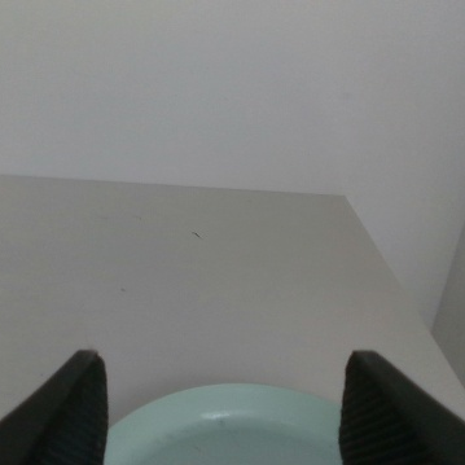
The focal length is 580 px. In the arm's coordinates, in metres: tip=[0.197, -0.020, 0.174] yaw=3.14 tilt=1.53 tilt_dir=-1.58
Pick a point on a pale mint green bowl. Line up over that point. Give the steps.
Pale mint green bowl: at (228, 425)
Going straight down, the gripper lands: below the picture
Error right in the picture ≈ 0.017 m
Error up in the picture ≈ 0.166 m
Picture right, in the arm's axes = (cos(yaw), sin(yaw)) = (cos(3.14), sin(3.14)) = (-1.000, 0.002)
Picture up, in the arm's axes = (-sin(yaw), cos(yaw)) = (-0.002, -1.000)
Move = error right × picture right + error up × picture up = 0.017 × (-1.000, 0.002) + 0.166 × (-0.002, -1.000) = (-0.017, -0.166) m
Target = tip + move = (0.197, -0.020) + (-0.017, -0.166) = (0.180, -0.186) m
Length of the move = √((-0.017)² + (-0.166)²) = 0.167 m
Lined up to begin with (within 0.02 m)? 0.167 ≥ 0.02, so no
